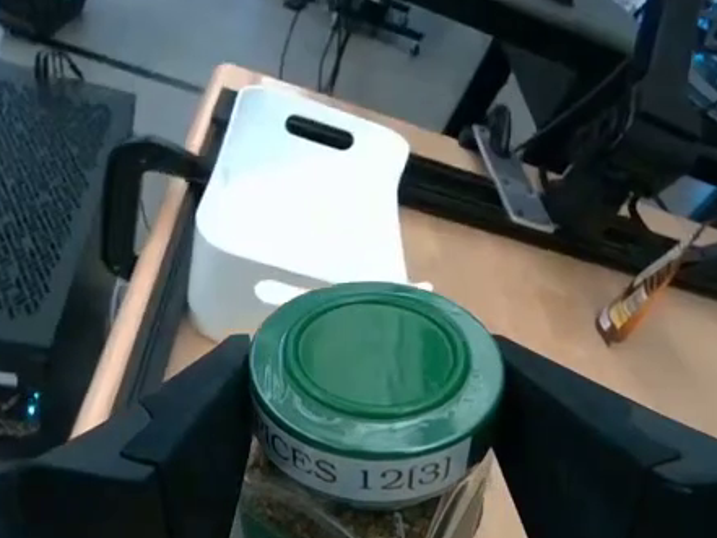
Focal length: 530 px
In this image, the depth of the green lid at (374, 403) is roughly 0.08 metres.
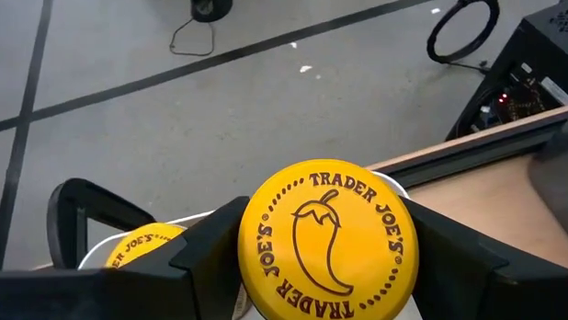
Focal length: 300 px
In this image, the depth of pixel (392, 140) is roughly 1.18 metres.
